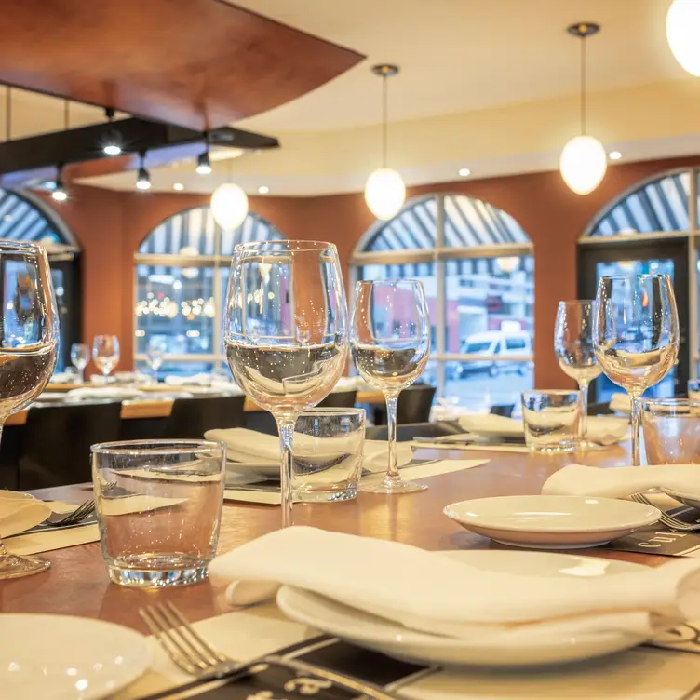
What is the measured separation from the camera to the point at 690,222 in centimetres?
816

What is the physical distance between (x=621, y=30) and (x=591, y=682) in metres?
6.17

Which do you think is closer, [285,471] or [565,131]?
[285,471]

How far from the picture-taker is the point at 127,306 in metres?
10.2

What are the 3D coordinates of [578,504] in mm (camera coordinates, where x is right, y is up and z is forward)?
(214, -145, 880)

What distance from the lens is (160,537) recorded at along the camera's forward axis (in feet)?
2.26

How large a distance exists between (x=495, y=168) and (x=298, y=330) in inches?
323

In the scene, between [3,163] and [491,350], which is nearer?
[3,163]

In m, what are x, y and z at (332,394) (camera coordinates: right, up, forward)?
(-0.06, -0.16, 3.39)

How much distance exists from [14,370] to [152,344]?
597 cm

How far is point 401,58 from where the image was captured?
6547mm

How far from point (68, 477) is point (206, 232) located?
7653 mm

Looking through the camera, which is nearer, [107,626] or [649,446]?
[107,626]

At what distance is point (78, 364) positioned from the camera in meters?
5.60

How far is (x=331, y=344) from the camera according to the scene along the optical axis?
759mm

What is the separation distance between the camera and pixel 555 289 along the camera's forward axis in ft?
29.1

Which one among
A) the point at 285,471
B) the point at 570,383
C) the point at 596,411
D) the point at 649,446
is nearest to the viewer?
the point at 285,471

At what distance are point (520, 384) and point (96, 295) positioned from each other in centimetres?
449

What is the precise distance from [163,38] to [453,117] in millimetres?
4202

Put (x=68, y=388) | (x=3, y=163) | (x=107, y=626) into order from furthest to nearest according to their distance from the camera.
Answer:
(x=3, y=163)
(x=68, y=388)
(x=107, y=626)

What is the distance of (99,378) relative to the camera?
5527 mm

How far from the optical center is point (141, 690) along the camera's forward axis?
47 cm

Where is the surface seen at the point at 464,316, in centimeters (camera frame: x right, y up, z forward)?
(118, 35, 976)
